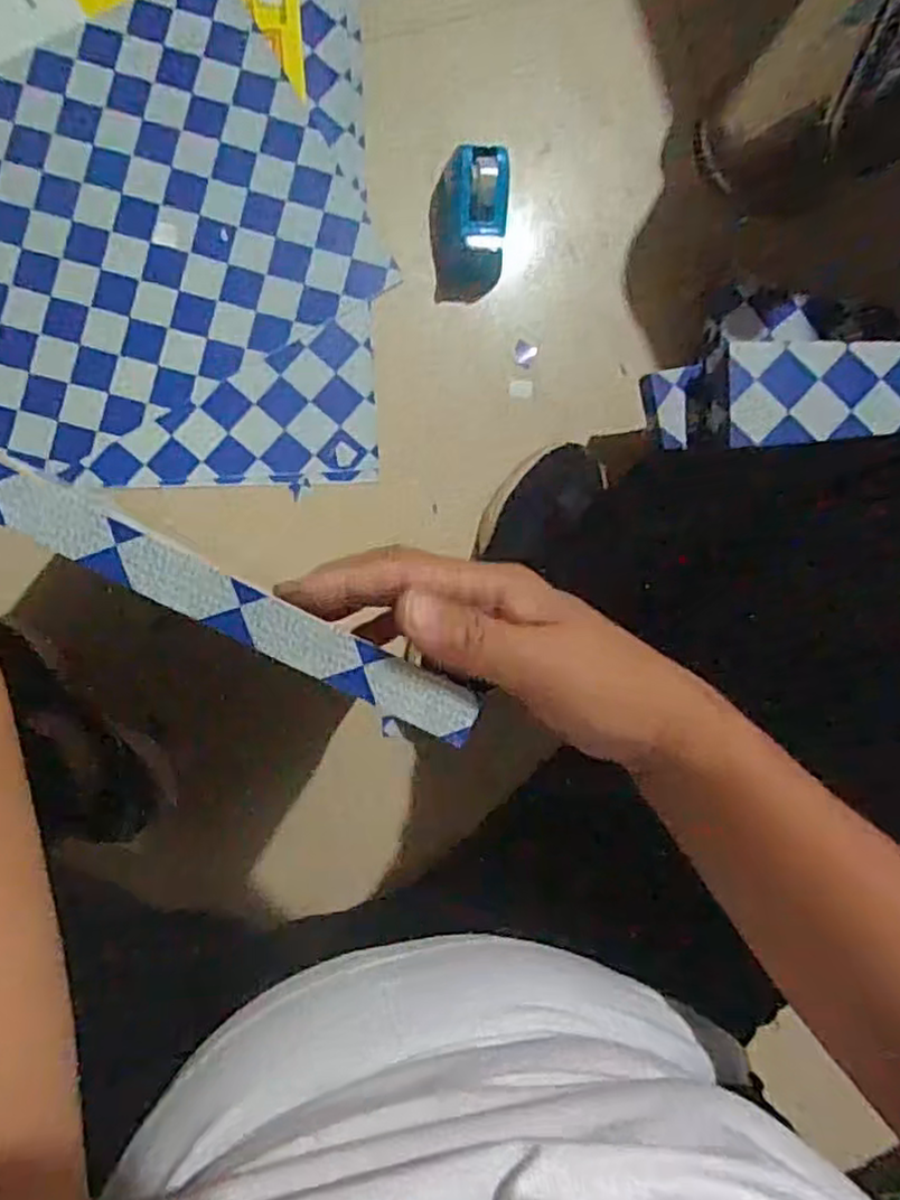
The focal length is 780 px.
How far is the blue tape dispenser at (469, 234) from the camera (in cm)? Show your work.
Edges: (474, 145), (465, 304)
Real size ≈ 14.7 cm
Apparent size = √((474 - 465)² + (304 - 145)²) = 159 px
Distance = focal length · real size / apparent size = 780 · 14.7 / 159 = 72.1 cm
